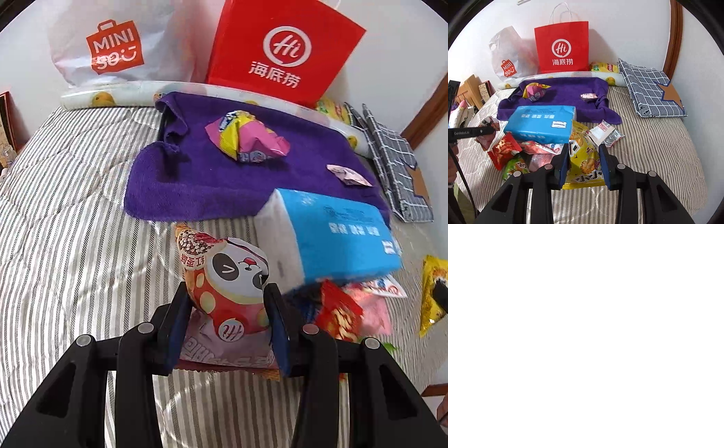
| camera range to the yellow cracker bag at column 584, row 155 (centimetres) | 10.3 |
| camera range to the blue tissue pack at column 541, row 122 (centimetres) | 19.3 |
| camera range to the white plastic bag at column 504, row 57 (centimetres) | 32.4 |
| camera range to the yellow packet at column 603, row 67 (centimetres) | 46.0 |
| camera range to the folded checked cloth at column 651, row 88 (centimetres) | 35.2 |
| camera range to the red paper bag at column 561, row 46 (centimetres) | 35.2 |
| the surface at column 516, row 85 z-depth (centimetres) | 42.0 |
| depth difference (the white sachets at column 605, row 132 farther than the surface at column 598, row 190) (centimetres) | 6.8 |
